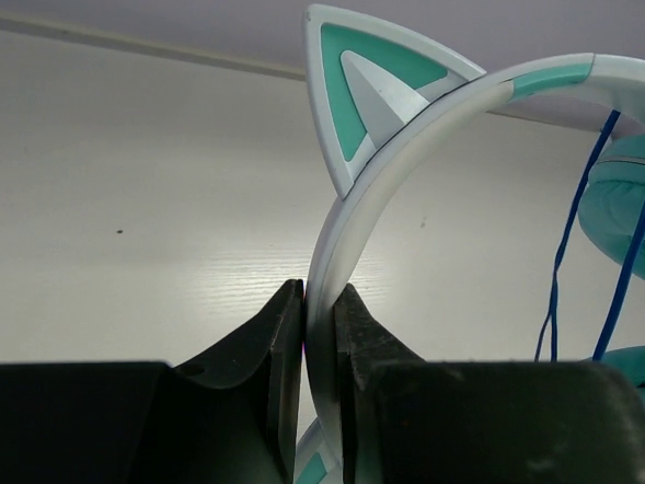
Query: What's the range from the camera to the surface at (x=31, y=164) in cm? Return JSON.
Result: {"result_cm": 41.6}
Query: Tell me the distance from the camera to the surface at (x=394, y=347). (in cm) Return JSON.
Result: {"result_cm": 8.7}
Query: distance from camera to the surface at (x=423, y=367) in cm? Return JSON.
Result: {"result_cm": 3.3}
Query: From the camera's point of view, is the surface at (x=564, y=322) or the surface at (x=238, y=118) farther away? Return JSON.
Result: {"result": "surface at (x=564, y=322)"}
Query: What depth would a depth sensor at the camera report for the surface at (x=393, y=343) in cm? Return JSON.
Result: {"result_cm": 9.0}
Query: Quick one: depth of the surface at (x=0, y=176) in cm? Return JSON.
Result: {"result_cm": 40.4}
